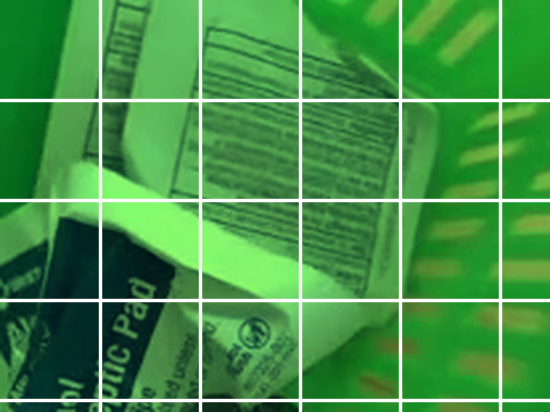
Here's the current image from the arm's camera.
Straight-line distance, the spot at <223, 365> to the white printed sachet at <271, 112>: 4.2 cm.
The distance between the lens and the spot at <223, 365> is 12.0 cm.
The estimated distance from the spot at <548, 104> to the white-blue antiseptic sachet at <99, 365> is 7.8 cm.
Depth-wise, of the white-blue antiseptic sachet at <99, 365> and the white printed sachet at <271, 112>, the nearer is the white-blue antiseptic sachet.
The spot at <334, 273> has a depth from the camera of 14.1 cm.
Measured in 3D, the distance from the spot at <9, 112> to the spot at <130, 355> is 5.3 cm.
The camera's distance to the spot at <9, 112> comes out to 14.7 cm.
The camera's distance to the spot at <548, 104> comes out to 13.9 cm.
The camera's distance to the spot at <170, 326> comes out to 11.9 cm.
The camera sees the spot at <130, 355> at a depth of 11.9 cm.
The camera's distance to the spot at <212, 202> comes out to 13.6 cm.
